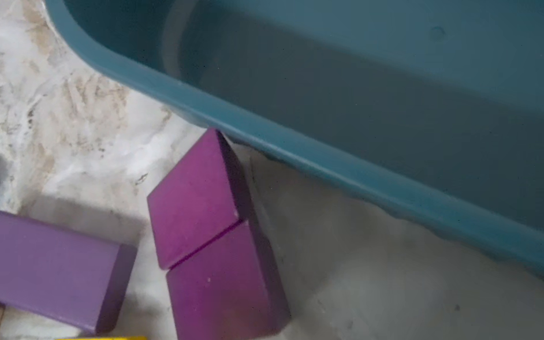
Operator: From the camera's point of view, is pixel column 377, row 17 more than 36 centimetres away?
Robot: nope
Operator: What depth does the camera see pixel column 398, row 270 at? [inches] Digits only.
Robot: 5.5
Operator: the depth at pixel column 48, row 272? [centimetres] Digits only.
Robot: 14.0
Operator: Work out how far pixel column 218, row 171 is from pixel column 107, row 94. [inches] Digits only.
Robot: 3.3
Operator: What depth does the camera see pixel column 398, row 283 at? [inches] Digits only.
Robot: 5.5
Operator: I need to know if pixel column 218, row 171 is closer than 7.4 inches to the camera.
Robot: yep
